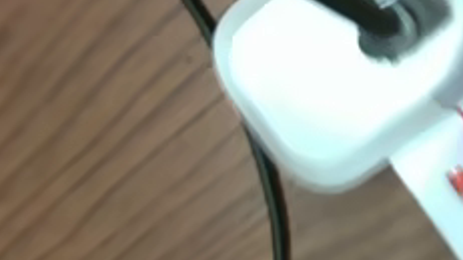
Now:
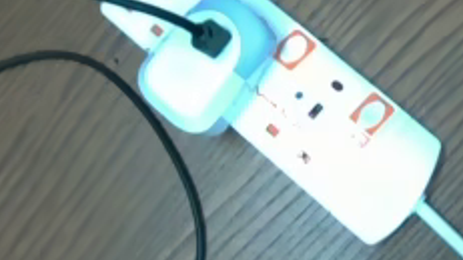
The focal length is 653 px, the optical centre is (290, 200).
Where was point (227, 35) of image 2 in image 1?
[443, 10]
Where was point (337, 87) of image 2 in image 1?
out of view
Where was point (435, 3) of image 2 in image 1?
out of view
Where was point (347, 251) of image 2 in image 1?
out of view
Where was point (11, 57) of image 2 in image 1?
out of view
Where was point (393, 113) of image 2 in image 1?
out of view
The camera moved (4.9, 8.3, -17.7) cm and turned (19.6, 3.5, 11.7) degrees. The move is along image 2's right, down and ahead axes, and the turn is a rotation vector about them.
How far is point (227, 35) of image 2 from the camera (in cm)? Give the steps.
Same point in image 1: (443, 10)
Lens distortion: small
Without the rotation = (443, 10) rotated by (-19.6, -3.5, -11.7) degrees = (378, 216)
Shift in y = 216 - 35 = 181 px
Pixels from centre = 216 - 200 = 16 px
Depth = (focal length · move down - pixels from centre · move ahead) / shift = (653 · 8.3 - 16 · (-17.7)) / 181 = (5419.9 - (-283.2)) / 181 = 5703.1 / 181 = 31.5 cm
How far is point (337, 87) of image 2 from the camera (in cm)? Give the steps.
Same point in image 1: out of view, so can't triangulate
Estimated depth ≈ 34.1 cm
